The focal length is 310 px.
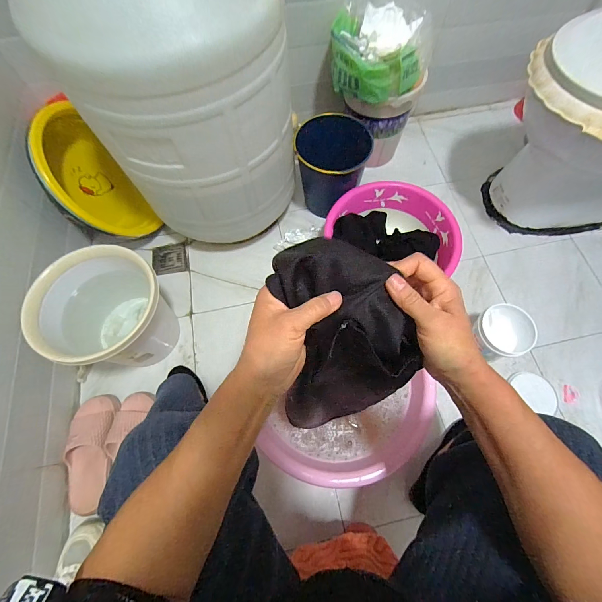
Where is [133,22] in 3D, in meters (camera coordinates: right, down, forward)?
(-0.239, -0.398, 0.445)

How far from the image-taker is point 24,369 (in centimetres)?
66.2

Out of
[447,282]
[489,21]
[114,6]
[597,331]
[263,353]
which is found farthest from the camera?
[489,21]

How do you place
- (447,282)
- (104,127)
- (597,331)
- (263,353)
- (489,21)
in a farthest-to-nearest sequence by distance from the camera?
1. (489,21)
2. (597,331)
3. (104,127)
4. (447,282)
5. (263,353)

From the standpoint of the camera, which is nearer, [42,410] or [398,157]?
[42,410]

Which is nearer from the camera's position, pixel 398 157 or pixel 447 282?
pixel 447 282

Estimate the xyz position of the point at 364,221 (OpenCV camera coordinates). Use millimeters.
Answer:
(194, -238, 913)

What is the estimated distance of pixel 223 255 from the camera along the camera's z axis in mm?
978

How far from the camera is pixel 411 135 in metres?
1.126

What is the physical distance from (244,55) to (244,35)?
2.5 cm

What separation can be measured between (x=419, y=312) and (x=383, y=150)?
937 millimetres

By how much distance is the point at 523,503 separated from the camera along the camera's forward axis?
0.263 meters

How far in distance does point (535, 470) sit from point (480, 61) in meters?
1.297

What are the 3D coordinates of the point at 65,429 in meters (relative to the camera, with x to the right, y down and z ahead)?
(-0.545, 0.299, 0.731)

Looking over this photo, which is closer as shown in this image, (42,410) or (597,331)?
(42,410)

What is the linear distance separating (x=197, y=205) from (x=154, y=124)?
0.655ft

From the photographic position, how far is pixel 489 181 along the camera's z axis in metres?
1.004

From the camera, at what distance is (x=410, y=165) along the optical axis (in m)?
1.053

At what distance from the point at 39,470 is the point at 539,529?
85.0 centimetres

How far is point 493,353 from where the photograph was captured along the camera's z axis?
2.379ft

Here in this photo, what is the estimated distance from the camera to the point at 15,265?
0.683 meters

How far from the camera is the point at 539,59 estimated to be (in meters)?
0.658

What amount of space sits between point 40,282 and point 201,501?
0.606 metres
